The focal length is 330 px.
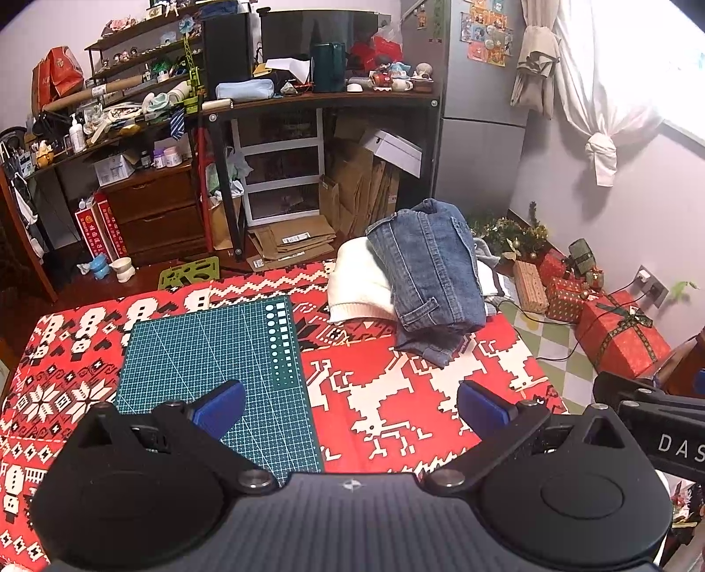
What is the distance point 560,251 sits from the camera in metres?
1.446

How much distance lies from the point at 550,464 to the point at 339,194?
1.672 metres

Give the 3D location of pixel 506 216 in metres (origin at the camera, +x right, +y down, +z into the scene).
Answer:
(0.914, -0.532, 1.744)

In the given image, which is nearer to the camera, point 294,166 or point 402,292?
point 402,292

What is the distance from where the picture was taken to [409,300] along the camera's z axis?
435 mm

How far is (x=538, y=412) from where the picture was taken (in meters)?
0.084

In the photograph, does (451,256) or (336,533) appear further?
(451,256)

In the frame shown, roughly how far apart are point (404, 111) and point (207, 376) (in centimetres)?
144.8

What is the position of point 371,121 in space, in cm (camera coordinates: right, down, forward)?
(8.9, -89.8, 141.0)

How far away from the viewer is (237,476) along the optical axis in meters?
0.061

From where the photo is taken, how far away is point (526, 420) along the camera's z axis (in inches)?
3.13

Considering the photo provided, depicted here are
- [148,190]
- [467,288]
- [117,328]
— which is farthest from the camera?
[148,190]

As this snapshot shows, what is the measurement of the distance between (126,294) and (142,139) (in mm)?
787

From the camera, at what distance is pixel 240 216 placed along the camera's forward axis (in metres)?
1.612

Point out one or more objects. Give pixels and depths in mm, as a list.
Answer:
- green cutting mat (220, 365): 451 mm
- red patterned tablecloth (418, 396): 415 mm
- white sweater (360, 281): 501 mm

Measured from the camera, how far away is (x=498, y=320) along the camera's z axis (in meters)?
0.512

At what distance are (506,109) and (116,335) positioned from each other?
5.613 feet

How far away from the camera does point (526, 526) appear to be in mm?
42
